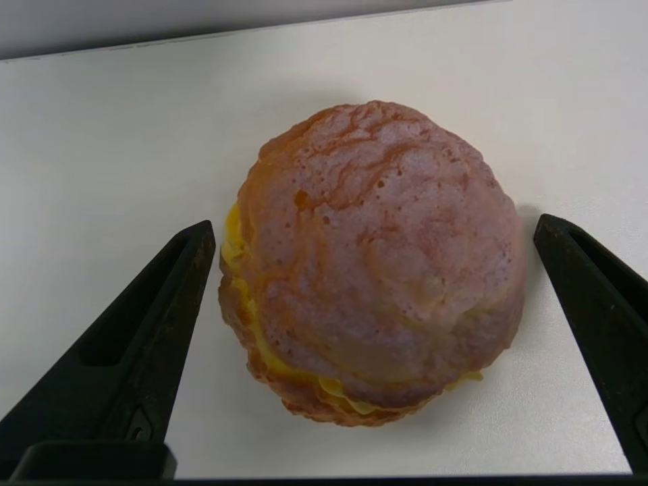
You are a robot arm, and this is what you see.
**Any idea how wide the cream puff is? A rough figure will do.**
3 inches.

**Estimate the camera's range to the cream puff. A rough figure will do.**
3 inches.

